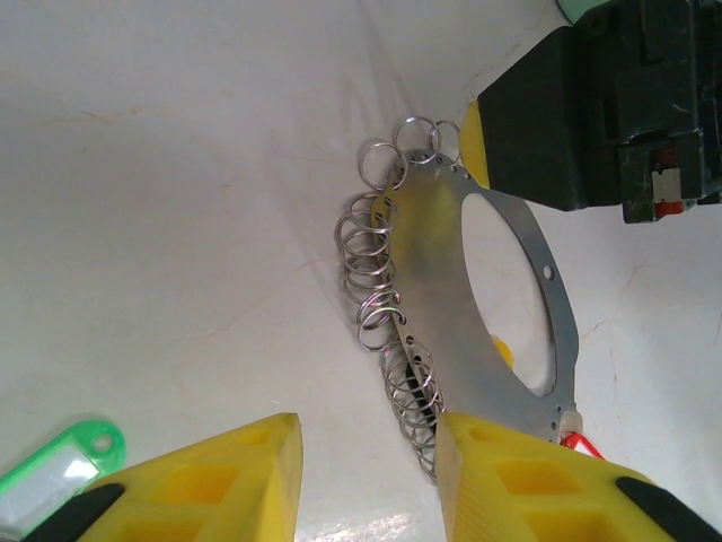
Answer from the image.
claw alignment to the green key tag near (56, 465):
10 cm to the left, 5 cm down
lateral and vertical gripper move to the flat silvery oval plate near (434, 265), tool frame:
3 cm to the right, 2 cm down
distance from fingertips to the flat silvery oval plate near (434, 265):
14 cm
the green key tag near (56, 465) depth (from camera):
14 cm
